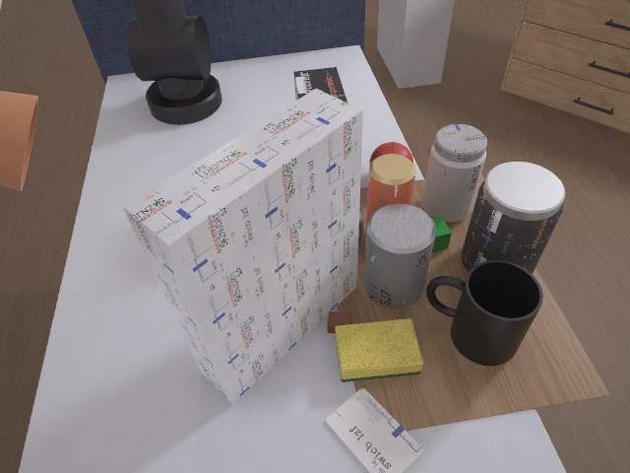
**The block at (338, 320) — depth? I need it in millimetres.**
~554 millimeters

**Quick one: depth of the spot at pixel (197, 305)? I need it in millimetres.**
~377 millimeters

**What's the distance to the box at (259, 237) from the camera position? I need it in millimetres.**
~394 millimeters

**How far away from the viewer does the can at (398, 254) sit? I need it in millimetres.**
~502 millimeters

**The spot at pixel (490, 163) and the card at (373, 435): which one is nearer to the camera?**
the card at (373, 435)

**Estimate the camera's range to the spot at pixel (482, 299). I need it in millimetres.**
~557 millimeters

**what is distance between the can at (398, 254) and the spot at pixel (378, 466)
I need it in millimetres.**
~206 millimeters

